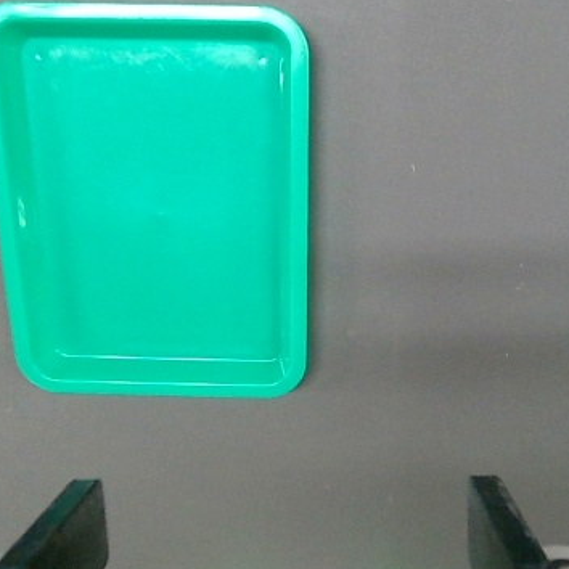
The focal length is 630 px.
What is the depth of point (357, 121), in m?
0.523
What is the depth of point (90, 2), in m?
0.497
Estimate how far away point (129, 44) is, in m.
0.506
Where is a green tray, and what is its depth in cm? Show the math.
Pixel: (147, 127)
Edges: (141, 5), (141, 392)
Span in pixels = 392 - 5 = 387 px
Actual span ≈ 32.9 cm
Distance from the camera = focal length · actual span / span in pixels = 630 · 32.9 / 387 = 53.6 cm
